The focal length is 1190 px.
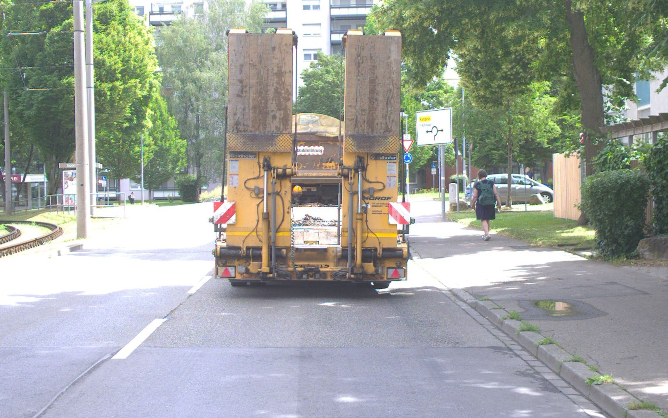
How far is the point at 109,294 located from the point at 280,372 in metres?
7.08

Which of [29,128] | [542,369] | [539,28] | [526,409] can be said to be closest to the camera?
[526,409]

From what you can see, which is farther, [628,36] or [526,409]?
[628,36]

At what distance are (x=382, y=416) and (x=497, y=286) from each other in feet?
32.1

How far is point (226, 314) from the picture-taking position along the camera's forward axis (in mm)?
14023

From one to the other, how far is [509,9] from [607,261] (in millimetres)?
8255

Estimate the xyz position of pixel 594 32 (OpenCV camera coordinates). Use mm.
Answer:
(6318, -4103, 28624)

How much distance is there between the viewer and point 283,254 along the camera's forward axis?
1496 cm

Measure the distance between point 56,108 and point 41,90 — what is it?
4.70 ft

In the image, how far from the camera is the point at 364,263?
15109 mm

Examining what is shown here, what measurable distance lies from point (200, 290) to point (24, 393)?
819cm

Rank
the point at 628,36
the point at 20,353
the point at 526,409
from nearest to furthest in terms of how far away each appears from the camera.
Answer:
the point at 526,409
the point at 20,353
the point at 628,36

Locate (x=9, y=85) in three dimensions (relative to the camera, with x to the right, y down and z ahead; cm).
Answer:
(-1893, -694, 7013)

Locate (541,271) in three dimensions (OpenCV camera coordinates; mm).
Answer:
(3407, 1069, 19370)

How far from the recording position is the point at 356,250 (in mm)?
15192

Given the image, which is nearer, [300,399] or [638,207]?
[300,399]

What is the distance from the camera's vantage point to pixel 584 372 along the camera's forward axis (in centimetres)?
934

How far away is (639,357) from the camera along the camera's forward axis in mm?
9870

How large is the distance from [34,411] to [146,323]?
5.12 metres

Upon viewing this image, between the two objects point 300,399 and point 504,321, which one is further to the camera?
point 504,321

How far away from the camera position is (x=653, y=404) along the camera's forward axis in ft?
26.0

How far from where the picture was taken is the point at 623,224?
19890mm

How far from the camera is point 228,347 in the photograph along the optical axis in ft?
36.7
